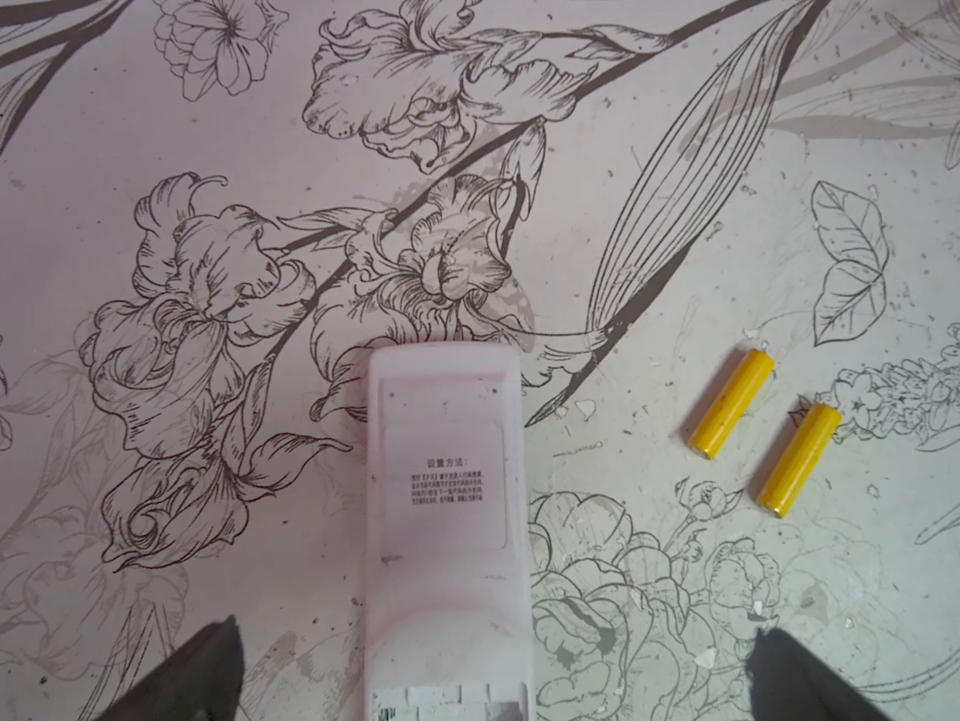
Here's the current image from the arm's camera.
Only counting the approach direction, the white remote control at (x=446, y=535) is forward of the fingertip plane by 7.3 cm.
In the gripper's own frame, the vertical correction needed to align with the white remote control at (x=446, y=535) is 4.1 cm down.
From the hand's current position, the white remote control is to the left.
